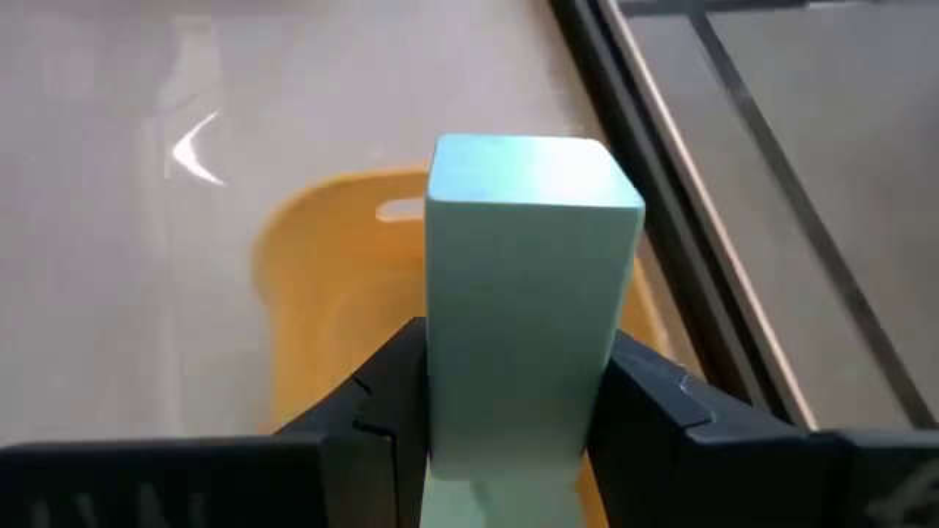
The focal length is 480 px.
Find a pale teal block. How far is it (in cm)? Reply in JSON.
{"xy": [533, 207], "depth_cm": 6.1}
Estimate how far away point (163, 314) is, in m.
0.164
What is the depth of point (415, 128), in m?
0.209
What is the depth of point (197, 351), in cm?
16.2
